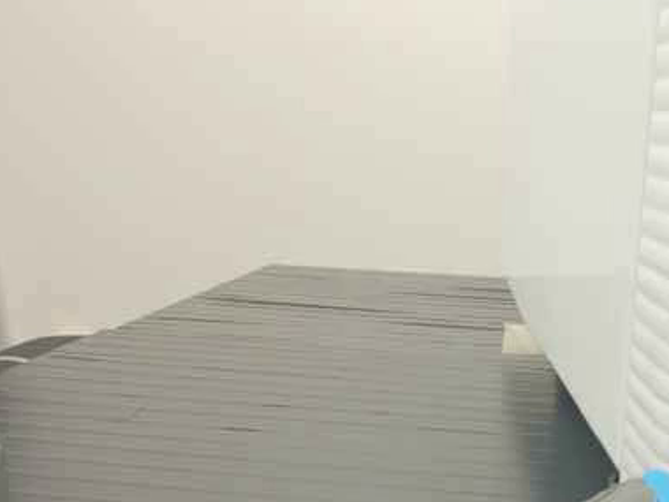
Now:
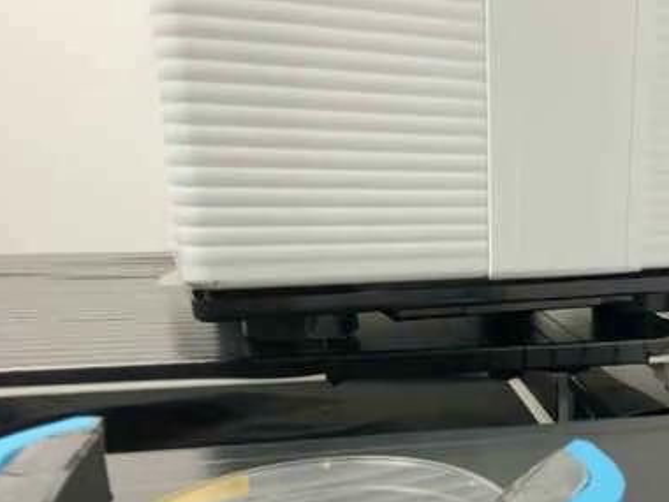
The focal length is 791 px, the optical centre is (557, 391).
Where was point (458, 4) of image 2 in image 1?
out of view
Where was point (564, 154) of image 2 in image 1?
out of view
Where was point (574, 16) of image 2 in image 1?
out of view
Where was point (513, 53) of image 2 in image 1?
out of view
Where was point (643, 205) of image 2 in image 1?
out of view
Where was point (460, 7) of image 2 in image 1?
out of view
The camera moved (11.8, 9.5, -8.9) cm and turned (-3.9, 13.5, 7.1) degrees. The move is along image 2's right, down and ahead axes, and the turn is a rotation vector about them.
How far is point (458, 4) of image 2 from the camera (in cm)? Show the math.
In image 1: out of view, so can't triangulate
Estimated depth ≈ 31.0 cm
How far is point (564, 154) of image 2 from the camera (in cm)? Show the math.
In image 1: out of view, so can't triangulate
Estimated depth ≈ 34.5 cm
